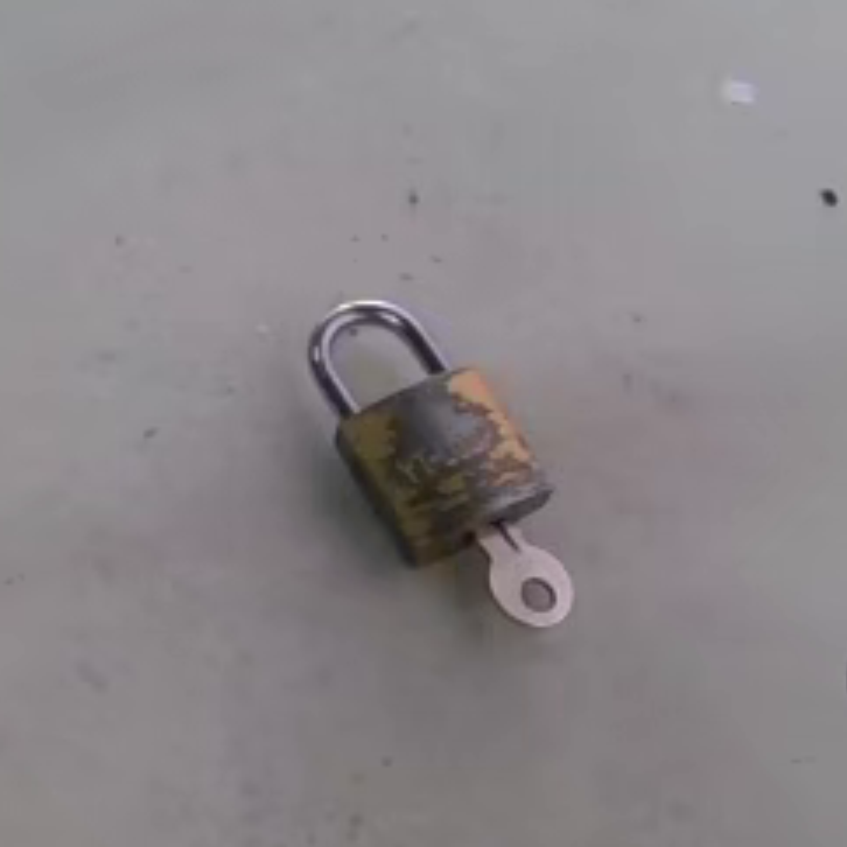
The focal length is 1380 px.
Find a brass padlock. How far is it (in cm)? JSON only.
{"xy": [449, 477], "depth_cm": 20.1}
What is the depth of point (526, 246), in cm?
23.2
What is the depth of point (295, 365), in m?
0.218
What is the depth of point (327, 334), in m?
0.217
